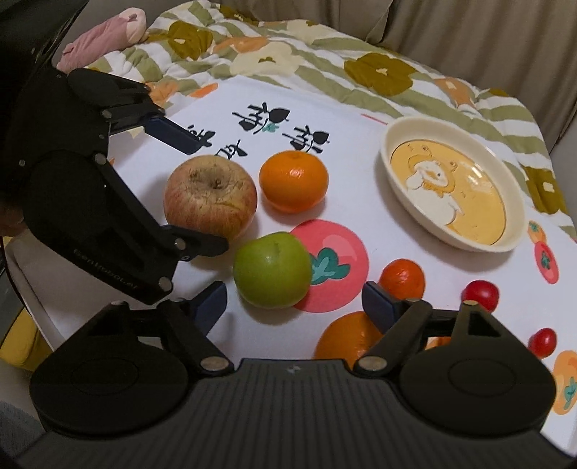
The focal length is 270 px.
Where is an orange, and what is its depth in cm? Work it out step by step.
Pixel: (294, 180)
Edges: (262, 192), (327, 170)
Size in the image = √((327 - 262)² + (192 - 170)²) = 69 px
Physical size ≈ 5.7 cm
Depth = focal length × physical size / size in the image = 270 × 5.7 / 69 = 22.3 cm
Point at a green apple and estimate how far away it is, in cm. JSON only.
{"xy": [272, 269], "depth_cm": 15.8}
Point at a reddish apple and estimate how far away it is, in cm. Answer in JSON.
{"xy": [210, 197], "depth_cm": 16.8}
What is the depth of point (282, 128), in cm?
30.9
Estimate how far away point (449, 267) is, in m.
0.22
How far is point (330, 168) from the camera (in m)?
0.27
